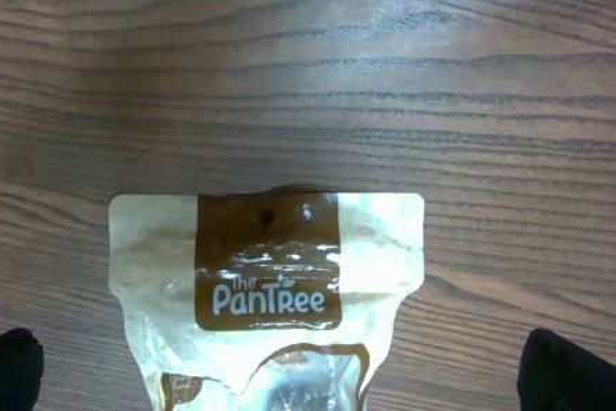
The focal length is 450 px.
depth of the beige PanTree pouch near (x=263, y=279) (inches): 8.4
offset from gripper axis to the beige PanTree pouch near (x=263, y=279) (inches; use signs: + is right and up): -0.1, -2.2
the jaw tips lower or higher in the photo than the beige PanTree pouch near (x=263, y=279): lower
